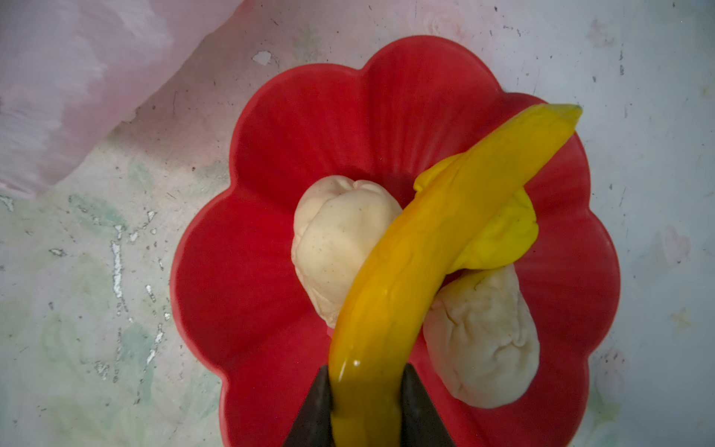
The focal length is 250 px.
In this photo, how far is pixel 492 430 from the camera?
16.0 centimetres

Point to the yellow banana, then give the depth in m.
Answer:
(437, 248), 0.088 m

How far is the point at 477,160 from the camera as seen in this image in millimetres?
98

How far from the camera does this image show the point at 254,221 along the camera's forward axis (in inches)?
5.44

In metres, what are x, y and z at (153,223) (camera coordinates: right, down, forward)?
(-0.136, -0.005, 0.163)

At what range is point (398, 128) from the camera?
16.7 centimetres

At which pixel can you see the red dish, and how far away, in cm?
(310,127), 14.4 cm

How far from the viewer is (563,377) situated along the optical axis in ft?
0.527

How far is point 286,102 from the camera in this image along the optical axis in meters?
0.132

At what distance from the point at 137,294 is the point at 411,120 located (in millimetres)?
207

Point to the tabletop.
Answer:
(77, 270)

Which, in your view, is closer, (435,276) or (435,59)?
(435,276)

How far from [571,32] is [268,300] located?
0.325 metres

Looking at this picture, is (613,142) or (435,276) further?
(613,142)

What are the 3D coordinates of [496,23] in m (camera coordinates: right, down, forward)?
(0.111, -0.164, 0.210)

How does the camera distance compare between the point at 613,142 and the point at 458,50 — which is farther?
the point at 613,142

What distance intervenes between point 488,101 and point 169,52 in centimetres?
16.3

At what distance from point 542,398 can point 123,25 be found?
26.7 cm

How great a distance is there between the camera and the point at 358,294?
0.083m

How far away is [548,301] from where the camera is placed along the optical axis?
17.7 centimetres
